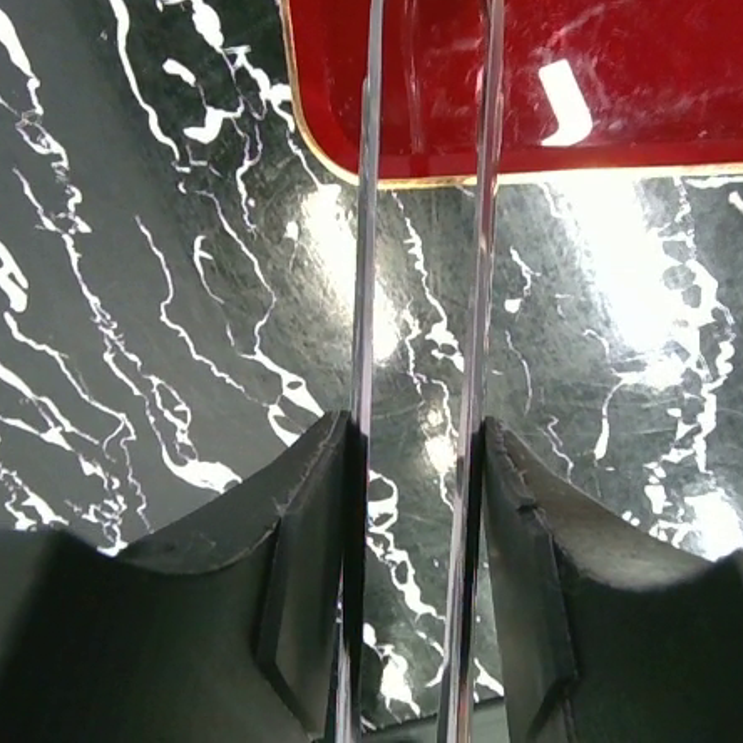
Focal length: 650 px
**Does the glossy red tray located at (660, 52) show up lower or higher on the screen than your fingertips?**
The glossy red tray located at (660, 52) is higher in the camera image.

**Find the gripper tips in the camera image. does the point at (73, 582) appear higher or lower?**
The point at (73, 582) is lower in the camera image.

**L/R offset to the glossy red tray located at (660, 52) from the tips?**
Maybe 3.2 inches right.

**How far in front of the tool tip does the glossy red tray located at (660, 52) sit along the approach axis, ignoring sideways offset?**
5.4 inches along the approach axis.

